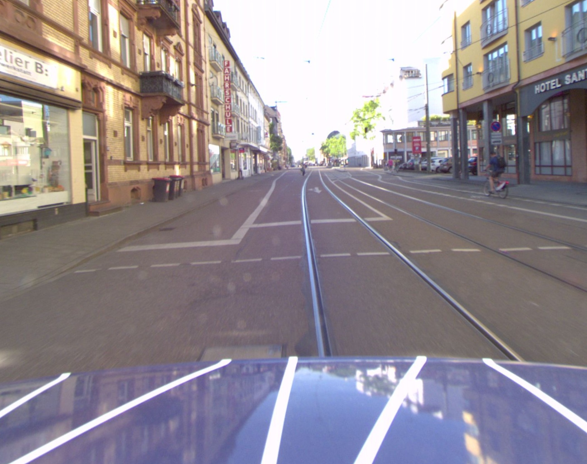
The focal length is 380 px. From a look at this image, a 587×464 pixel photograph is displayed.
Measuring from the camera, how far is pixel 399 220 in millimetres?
10351

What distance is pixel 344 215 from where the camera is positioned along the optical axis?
11686mm

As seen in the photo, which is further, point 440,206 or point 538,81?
point 538,81

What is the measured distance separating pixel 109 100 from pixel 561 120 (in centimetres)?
2225

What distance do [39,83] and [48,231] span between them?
12.3 feet

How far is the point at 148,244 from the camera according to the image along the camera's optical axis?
951cm

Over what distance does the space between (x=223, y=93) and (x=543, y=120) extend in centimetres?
2286

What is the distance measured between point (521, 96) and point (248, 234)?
16.8 m

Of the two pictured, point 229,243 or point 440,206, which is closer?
point 229,243

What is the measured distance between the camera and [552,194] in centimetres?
1498

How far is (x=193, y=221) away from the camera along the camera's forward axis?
42.4 feet

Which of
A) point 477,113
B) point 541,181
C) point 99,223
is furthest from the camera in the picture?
point 477,113

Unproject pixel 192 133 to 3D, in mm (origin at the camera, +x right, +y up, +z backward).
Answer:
(-6247, 6075, -22650)

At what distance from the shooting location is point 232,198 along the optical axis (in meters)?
20.6

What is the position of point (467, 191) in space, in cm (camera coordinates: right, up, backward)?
(873, 207, -1892)

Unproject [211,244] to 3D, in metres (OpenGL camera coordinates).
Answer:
(-1.87, -0.24, -8.86)

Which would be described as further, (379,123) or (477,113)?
(379,123)

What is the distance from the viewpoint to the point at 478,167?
3048 centimetres

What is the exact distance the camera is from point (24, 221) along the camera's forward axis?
8958 mm

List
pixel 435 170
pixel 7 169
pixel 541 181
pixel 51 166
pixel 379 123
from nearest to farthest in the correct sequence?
pixel 7 169, pixel 51 166, pixel 541 181, pixel 435 170, pixel 379 123

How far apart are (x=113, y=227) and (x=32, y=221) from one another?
1978mm

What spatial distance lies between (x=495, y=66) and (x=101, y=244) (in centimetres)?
2210

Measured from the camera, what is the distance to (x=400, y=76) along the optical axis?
211ft
